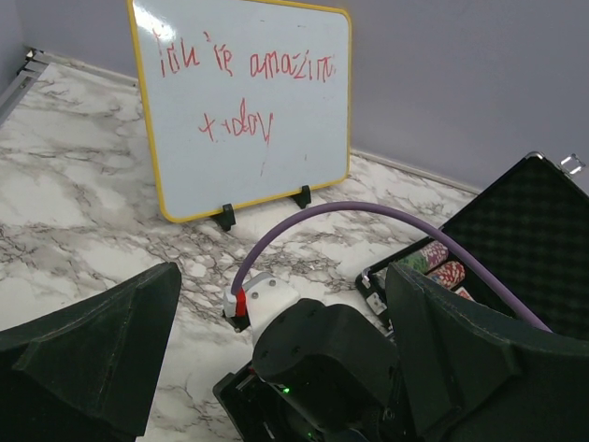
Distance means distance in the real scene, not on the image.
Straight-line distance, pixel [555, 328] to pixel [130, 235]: 25.7 inches.
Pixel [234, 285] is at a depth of 11.7 inches.
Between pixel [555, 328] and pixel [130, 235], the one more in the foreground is pixel [130, 235].
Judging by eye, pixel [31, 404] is 2.6 inches from the camera.
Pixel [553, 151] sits 32.5 inches from the camera.
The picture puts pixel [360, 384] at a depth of 7.5 inches.
